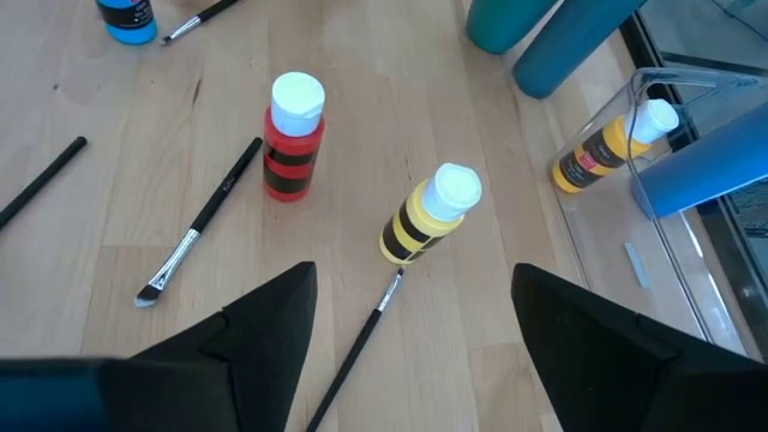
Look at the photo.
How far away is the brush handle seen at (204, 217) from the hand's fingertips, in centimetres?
19.2 centimetres.
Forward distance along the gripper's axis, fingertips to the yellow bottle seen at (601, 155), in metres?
0.209 metres.
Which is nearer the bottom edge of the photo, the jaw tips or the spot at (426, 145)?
The jaw tips.
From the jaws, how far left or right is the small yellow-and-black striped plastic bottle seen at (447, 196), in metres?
Right 0.023 metres.
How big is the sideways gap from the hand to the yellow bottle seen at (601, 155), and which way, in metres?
Right 0.163 metres.
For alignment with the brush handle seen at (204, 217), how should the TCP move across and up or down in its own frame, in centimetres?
Left 12.7 centimetres, then down 3.6 centimetres.
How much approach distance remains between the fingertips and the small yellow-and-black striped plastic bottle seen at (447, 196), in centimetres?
9.7 centimetres.
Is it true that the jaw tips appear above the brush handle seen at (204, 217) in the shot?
No.
